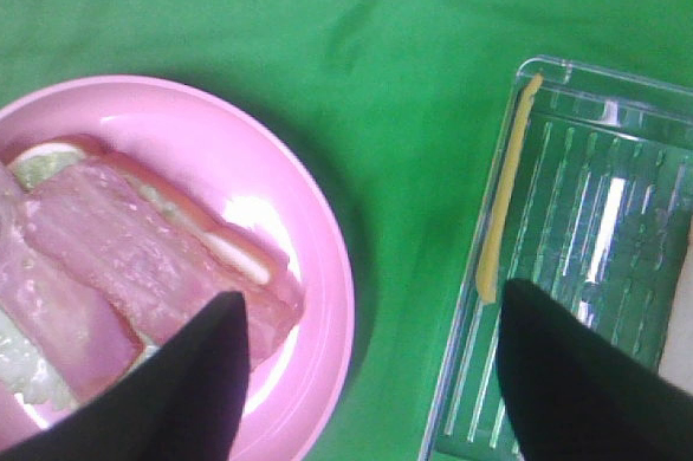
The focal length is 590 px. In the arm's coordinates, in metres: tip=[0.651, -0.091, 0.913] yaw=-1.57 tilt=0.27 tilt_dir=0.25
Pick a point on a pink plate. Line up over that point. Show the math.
Pink plate: pixel (200, 142)
Where the gripper would land: (380, 200)
Error right in the picture ~ -0.089 m
Error up in the picture ~ 0.028 m
Picture right, in the arm's axes = (cos(yaw), sin(yaw)) = (cos(-1.57), sin(-1.57)) = (0.001, -1.000)
Picture up, in the arm's axes = (-sin(yaw), cos(yaw)) = (1.000, 0.001)
Move = error right * picture right + error up * picture up = -0.089 * (0.001, -1.000) + 0.028 * (1.000, 0.001) = (0.028, 0.089) m
New position = tip + move = (0.651, -0.091) + (0.028, 0.089) = (0.679, -0.002) m
Distance to move = sqrt(0.028**2 + 0.089**2) = 0.093 m
Lined up already (within 0.02 m)? 0.093 >= 0.02, so no
